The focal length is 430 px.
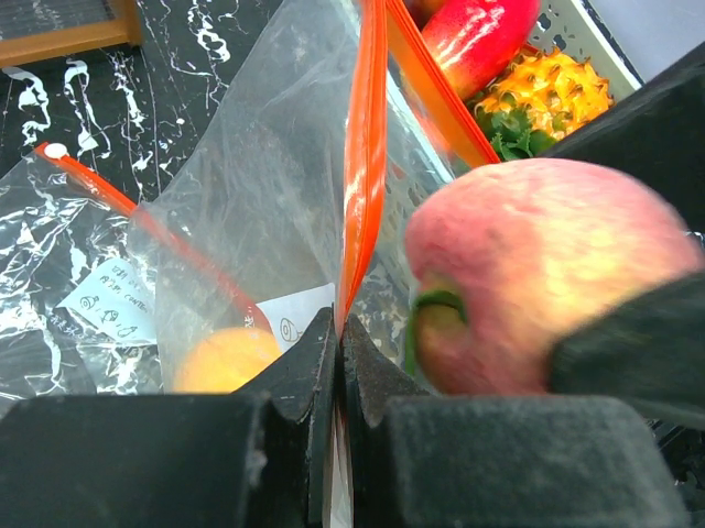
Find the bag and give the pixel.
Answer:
(220, 358)

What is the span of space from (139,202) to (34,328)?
12.3 centimetres

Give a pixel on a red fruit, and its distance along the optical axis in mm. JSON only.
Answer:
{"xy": [479, 39], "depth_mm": 278}

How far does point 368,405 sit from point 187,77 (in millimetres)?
423

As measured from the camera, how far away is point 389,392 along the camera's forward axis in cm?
8.0

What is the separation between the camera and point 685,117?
111 mm

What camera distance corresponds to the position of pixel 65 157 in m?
0.354

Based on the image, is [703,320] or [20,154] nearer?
[703,320]

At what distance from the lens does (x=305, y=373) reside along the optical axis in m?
0.090

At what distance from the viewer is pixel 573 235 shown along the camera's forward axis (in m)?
0.077

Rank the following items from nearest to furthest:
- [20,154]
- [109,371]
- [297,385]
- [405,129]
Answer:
1. [297,385]
2. [405,129]
3. [109,371]
4. [20,154]

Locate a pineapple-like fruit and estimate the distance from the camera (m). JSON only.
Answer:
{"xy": [545, 94], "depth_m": 0.280}

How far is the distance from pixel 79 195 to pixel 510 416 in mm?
396

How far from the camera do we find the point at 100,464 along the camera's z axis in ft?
0.099

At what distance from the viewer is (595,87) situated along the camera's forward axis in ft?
0.940

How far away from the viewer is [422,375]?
10.8 centimetres

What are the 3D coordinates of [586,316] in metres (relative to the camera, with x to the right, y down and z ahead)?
(0.041, 0.008, 0.073)

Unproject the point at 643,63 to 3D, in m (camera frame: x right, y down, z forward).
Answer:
(0.432, -0.295, 0.616)

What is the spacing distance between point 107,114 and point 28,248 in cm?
13.4

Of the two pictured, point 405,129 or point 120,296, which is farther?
point 120,296

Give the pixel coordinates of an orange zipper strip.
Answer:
[366,165]
